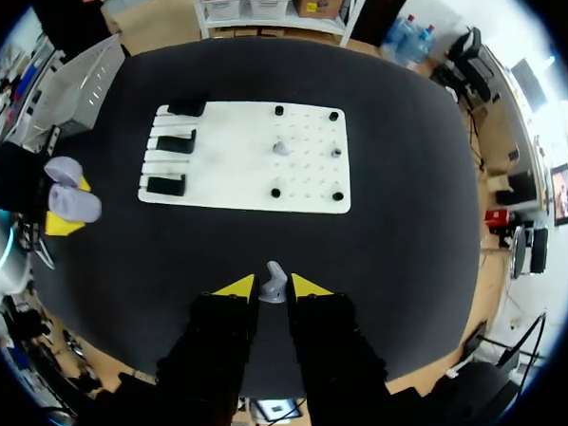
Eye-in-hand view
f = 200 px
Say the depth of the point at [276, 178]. It's roughly 25.3 cm from the lens.
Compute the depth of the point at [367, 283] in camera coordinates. Roughly 25.8 cm from the viewpoint.
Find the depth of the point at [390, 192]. Close to 27.1 cm.
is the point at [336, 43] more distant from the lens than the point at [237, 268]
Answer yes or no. Yes.
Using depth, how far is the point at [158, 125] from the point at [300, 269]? They're about 29.9 cm apart.
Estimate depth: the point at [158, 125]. The point at [158, 125] sits about 24.4 cm away.
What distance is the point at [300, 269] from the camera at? Close to 25.2 cm.
